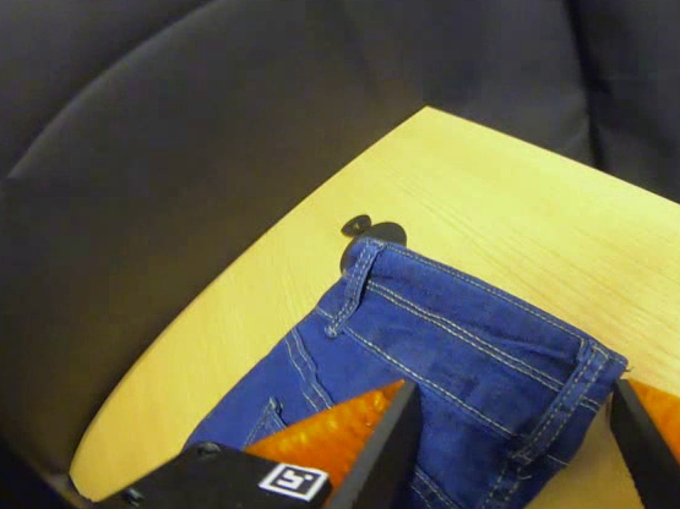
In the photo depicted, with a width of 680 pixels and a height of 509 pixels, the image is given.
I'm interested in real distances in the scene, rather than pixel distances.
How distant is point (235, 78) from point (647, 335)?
0.34m

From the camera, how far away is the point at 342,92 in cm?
32.4

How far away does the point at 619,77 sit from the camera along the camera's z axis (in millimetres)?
312

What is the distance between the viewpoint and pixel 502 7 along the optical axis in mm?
302

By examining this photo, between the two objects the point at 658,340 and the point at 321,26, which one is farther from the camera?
the point at 321,26

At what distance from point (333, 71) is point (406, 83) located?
7.6 centimetres

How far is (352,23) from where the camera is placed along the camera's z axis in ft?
0.93

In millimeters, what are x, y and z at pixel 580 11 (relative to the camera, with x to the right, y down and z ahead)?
(229, -302, 286)

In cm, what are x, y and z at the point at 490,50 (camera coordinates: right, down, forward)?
(13.9, -24.2, 33.5)

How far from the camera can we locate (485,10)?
0.989ft

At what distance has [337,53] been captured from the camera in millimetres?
298

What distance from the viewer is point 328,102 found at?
1.068 ft

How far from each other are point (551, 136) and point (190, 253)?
1.450 feet

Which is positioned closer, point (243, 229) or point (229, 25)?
point (229, 25)

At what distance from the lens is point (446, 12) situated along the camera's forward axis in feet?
0.97

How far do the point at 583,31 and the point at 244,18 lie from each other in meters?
0.35

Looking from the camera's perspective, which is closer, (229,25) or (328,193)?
(229,25)
